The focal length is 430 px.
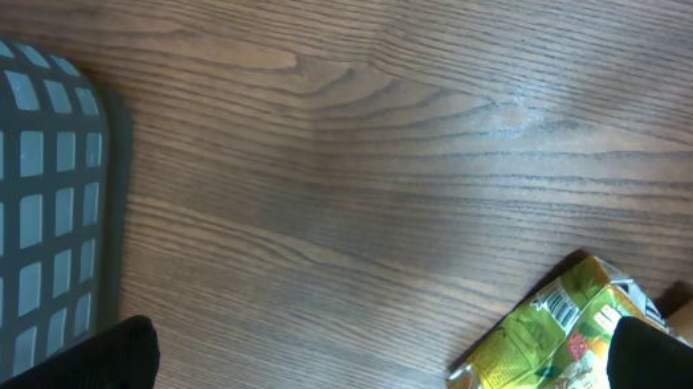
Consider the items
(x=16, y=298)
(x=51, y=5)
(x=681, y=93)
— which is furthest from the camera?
(x=51, y=5)

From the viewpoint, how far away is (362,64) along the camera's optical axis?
28.6cm

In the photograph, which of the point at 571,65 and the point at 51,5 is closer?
the point at 571,65

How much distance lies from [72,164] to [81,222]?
0.037 m

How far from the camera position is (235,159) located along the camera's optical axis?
309 mm

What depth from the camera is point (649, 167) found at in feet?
0.859

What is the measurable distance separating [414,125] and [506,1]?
9.7 centimetres

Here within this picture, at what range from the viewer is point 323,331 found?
1.030 feet

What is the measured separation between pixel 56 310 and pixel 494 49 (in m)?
0.307

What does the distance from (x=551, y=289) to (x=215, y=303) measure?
0.777 feet

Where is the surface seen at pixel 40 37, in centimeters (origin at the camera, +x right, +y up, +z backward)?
(-22.1, 11.4, -32.3)

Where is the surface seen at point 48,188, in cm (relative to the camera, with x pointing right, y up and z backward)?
(-15.7, 0.3, -23.7)

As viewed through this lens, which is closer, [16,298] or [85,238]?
[16,298]

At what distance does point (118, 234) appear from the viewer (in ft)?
1.091

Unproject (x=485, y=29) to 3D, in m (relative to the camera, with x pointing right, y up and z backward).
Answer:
(0.090, 0.106, -0.269)

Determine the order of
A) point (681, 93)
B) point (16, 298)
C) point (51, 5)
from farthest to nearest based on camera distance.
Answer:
point (51, 5), point (681, 93), point (16, 298)

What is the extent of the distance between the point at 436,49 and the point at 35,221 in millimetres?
249

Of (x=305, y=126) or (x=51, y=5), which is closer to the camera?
(x=305, y=126)

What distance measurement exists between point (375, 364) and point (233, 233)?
139 millimetres

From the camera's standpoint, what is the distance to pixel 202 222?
0.319 meters

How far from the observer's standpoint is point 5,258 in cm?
21.6

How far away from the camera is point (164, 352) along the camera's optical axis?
1.112 feet

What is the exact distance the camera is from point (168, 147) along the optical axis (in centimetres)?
31.7
